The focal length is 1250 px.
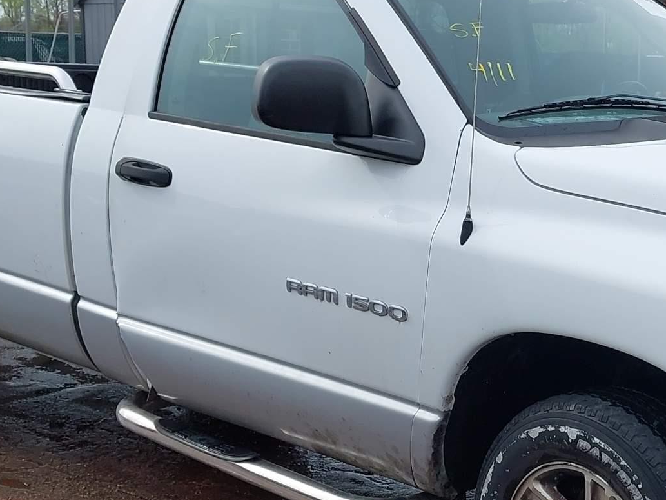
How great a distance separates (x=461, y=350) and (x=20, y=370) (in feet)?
13.0

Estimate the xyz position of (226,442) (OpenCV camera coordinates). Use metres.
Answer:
(-0.34, 0.62, 4.13)

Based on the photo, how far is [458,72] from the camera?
336cm

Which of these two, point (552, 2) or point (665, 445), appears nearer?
point (665, 445)

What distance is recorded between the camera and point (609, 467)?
2.76 metres

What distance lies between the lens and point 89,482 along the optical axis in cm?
489

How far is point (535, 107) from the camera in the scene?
132 inches

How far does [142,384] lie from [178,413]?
0.19 meters

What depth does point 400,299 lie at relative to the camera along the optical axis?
324 centimetres

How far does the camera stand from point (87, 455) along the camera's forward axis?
521 cm

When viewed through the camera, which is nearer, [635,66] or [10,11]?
[635,66]

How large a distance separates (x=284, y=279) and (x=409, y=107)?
62 centimetres

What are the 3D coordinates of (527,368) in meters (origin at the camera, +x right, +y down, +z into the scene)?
(0.51, 0.31, 3.25)

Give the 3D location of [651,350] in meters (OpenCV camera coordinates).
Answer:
(0.69, 0.22, 2.67)

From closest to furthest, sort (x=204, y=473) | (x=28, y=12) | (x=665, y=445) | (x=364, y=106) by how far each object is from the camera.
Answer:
(x=665, y=445)
(x=364, y=106)
(x=204, y=473)
(x=28, y=12)

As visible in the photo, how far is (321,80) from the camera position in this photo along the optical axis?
3.17 m

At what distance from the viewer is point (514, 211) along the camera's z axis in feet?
9.91

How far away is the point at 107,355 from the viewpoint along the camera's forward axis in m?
4.33

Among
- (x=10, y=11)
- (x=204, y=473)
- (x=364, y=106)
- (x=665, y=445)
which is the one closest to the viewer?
(x=665, y=445)

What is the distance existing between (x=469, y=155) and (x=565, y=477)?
2.75 ft

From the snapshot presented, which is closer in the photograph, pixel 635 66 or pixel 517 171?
pixel 517 171

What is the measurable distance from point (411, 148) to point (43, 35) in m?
18.5

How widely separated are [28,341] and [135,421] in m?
0.78
